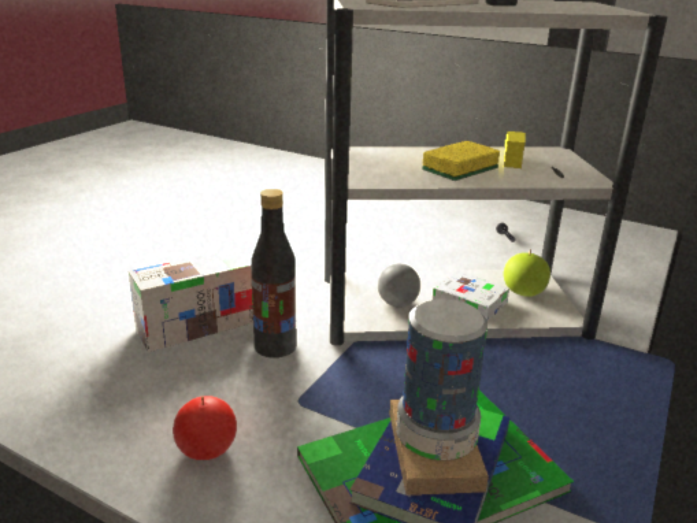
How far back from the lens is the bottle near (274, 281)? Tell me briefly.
83.8 centimeters or so.
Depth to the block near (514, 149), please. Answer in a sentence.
It's 90.8 centimeters away.
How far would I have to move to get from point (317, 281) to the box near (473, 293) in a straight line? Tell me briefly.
~26.6 centimeters
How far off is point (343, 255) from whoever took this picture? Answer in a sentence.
It's about 85.8 centimeters away.
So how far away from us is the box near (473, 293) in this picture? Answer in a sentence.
The camera is 97.8 centimeters from the box near (473, 293).
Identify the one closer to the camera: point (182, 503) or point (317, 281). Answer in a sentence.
Pretty sure it's point (182, 503).
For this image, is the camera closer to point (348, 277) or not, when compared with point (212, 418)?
nope
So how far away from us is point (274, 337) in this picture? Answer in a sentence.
It's about 87.6 centimeters away.
